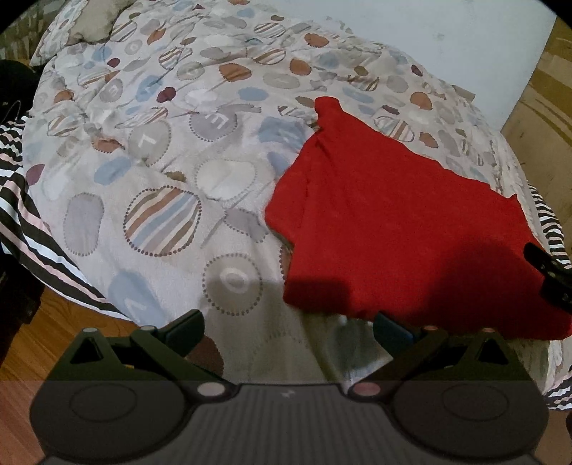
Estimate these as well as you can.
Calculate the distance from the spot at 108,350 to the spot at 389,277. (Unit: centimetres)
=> 20.7
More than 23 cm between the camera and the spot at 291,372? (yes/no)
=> no
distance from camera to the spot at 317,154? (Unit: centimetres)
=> 27.3
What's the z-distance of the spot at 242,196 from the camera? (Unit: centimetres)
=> 25.7
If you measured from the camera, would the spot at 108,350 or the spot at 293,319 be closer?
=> spot at 108,350
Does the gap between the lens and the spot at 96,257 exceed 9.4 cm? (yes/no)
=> yes
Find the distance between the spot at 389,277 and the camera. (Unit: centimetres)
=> 21.5
